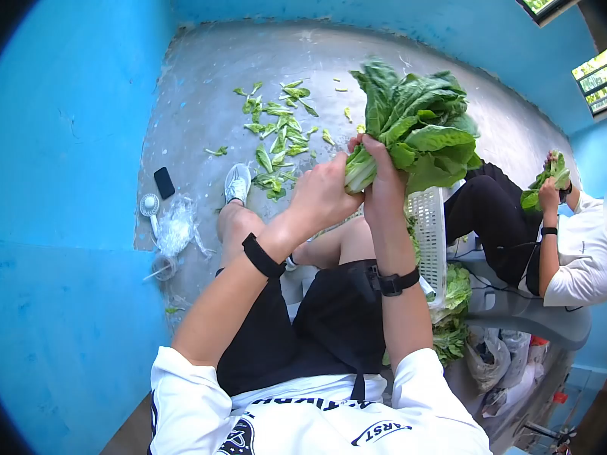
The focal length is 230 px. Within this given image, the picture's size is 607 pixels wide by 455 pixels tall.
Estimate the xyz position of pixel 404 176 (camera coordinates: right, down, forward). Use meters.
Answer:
(0.140, -0.072, 0.299)

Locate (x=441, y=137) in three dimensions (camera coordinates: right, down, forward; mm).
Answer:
(159, -105, 222)

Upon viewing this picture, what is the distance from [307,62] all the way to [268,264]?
4.134 ft

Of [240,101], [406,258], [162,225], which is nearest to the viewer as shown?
[406,258]

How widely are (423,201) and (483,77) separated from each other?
6.974ft

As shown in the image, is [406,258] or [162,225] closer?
[406,258]

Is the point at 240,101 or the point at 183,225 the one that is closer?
the point at 183,225

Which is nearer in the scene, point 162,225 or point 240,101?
point 162,225

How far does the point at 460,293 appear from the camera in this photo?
2.407 ft

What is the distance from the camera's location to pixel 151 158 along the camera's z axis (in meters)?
0.901

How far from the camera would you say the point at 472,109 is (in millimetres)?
1409

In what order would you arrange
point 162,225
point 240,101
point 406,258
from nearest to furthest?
point 406,258 < point 162,225 < point 240,101

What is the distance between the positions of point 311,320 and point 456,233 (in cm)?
87.8

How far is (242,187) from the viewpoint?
88.7cm

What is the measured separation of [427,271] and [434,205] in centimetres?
27.4

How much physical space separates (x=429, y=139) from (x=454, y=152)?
63mm

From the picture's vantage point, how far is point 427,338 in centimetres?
32.3

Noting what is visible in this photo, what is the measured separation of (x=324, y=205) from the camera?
30.8 centimetres

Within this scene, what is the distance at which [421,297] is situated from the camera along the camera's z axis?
0.316 m

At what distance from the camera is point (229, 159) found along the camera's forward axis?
978mm

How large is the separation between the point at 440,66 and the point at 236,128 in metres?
1.732

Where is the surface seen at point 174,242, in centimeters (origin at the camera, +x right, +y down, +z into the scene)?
(-50.2, 5.6, 80.9)

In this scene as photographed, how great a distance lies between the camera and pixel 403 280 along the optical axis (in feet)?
1.045
